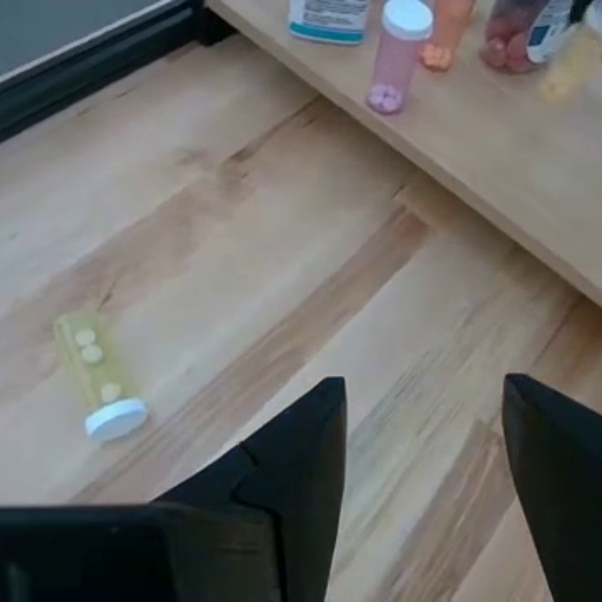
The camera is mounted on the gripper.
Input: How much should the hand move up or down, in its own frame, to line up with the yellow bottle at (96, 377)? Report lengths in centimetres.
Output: 7.0 down
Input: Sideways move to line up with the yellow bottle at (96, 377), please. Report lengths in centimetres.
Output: 15.0 left
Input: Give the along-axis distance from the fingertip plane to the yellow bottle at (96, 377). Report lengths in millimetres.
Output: 144
